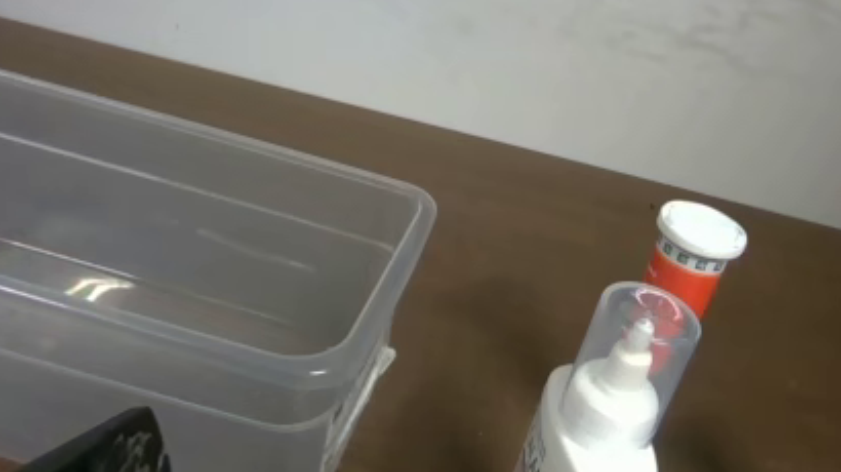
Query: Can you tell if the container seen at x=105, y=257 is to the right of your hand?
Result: No
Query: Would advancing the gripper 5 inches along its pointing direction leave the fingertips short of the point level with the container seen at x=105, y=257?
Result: Yes
